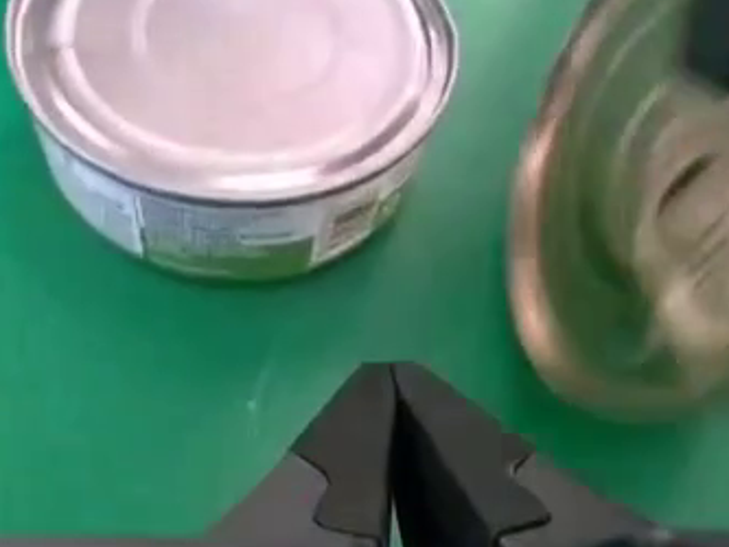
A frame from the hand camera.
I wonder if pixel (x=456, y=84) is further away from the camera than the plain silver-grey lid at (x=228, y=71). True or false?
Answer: True
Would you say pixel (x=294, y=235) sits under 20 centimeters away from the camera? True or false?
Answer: True
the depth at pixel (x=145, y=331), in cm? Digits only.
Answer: 13.4
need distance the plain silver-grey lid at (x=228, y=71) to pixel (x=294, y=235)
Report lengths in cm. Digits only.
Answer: 3.3
